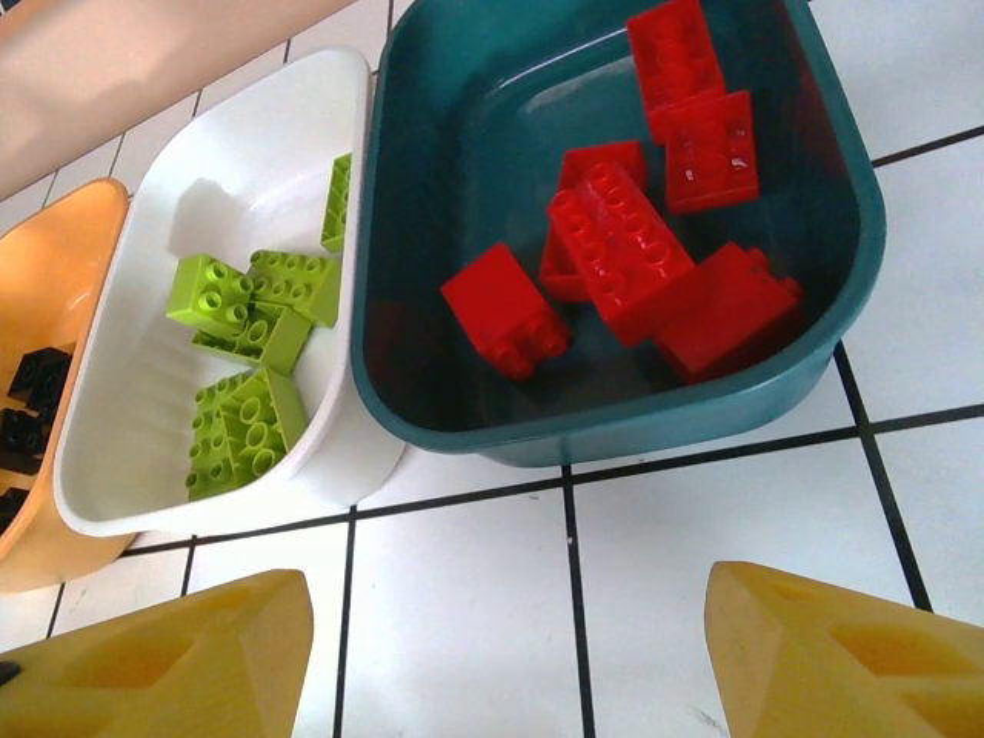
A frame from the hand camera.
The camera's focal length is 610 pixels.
**Question:** teleop here, will the small lime green brick at pixel [209, 292] fit between the pads at 5 centimetres open? (Y/N)
**Answer:** Y

**Question:** When you look at this picture and think about how far things are from the camera, which would you say is nearer, the small lime green brick at pixel [209, 292] or the orange tray?
**Answer:** The small lime green brick

